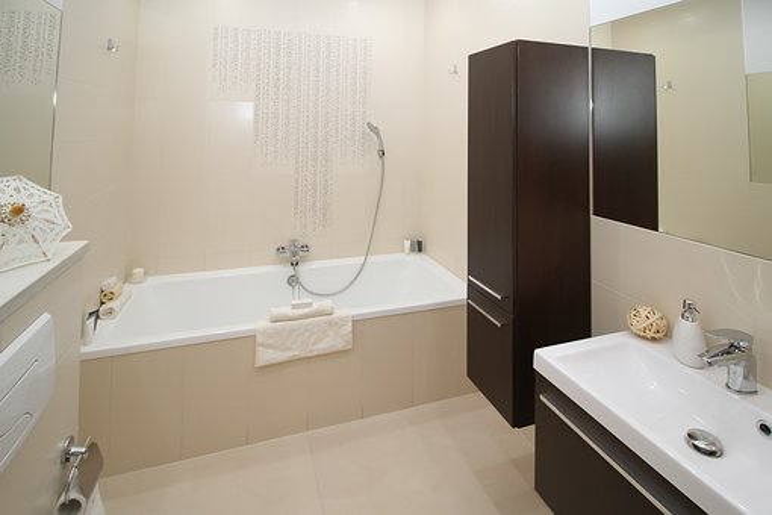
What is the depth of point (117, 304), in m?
2.076
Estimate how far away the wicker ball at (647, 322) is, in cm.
128.9
